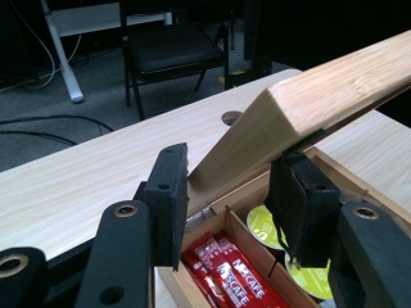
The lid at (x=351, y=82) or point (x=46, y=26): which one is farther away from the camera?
Point (x=46, y=26).

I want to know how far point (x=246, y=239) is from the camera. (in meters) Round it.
Approx. 0.27 m.

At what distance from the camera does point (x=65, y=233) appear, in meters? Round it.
Approx. 0.34 m.

